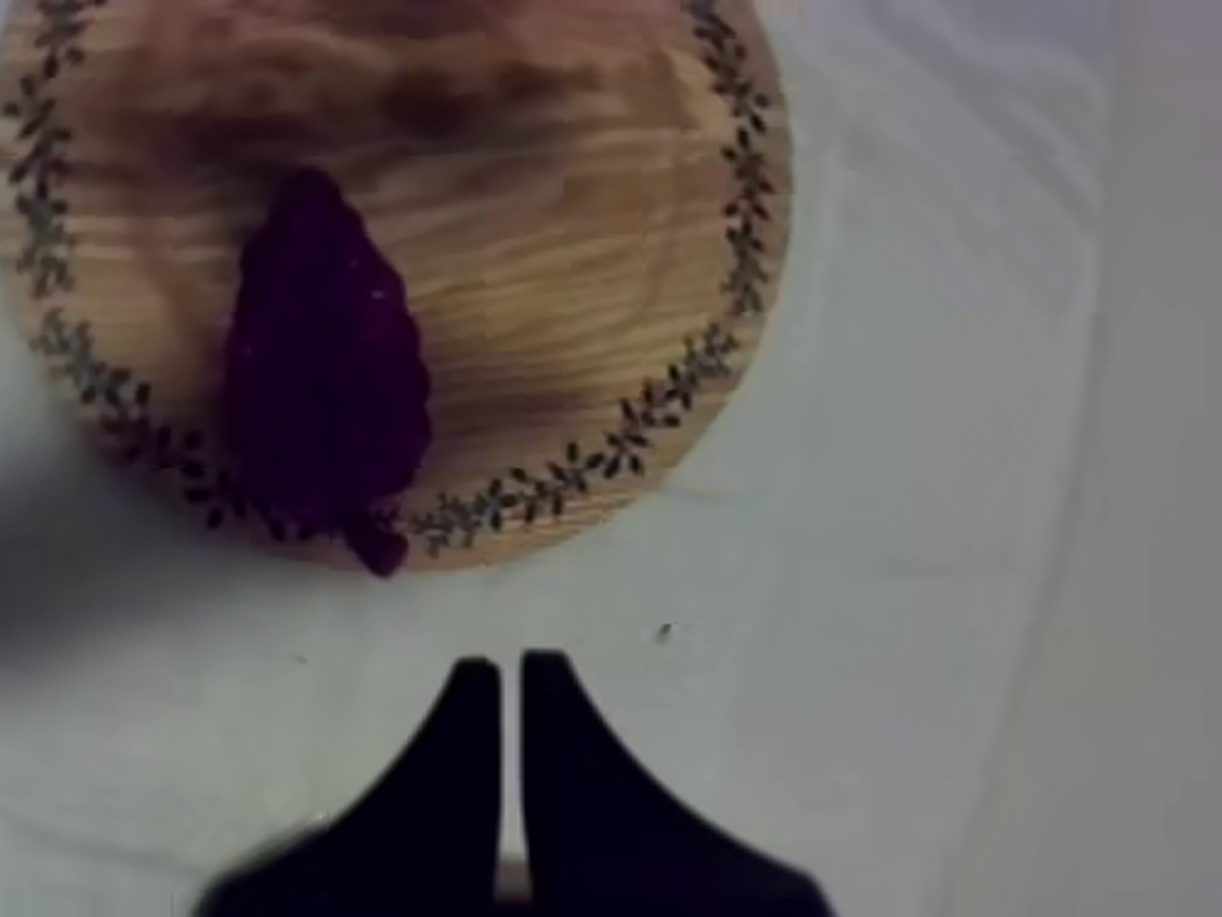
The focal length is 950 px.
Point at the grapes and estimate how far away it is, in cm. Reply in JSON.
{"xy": [320, 362], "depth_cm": 26.9}
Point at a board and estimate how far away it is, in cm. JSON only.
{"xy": [559, 218], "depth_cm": 33.4}
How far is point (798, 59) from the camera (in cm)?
35.9
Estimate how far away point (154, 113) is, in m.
0.28
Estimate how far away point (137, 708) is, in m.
0.31
